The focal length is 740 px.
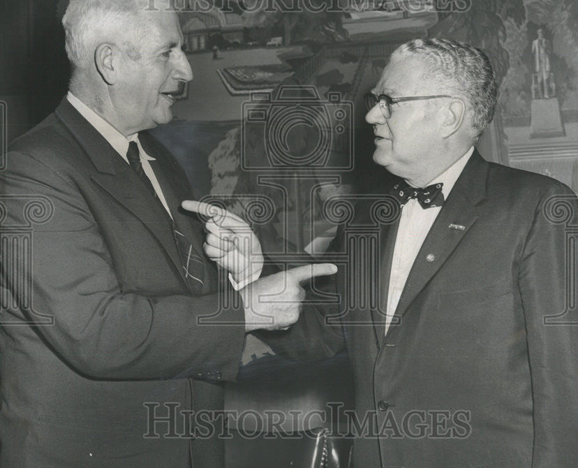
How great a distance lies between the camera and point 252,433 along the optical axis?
3774 mm

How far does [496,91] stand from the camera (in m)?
3.69

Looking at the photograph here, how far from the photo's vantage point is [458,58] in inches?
142

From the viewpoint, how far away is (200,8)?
374cm

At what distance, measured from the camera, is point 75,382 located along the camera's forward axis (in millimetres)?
3594

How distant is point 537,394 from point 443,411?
453 mm

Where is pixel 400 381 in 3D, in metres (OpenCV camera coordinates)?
(0.54, 0.72, 3.63)

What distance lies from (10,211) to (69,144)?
1.57ft

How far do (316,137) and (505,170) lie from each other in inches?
37.6

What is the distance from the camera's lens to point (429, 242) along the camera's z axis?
355 centimetres

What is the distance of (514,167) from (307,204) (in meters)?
1.05

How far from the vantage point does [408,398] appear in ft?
12.0

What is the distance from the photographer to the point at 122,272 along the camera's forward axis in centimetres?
358

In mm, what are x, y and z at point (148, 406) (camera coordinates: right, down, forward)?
(-693, 852, 3683)

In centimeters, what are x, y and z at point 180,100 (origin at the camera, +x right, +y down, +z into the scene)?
(-55, -67, 373)

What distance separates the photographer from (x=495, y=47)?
372 cm

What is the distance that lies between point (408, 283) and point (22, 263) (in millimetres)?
1901

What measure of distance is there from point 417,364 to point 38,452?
1911 millimetres
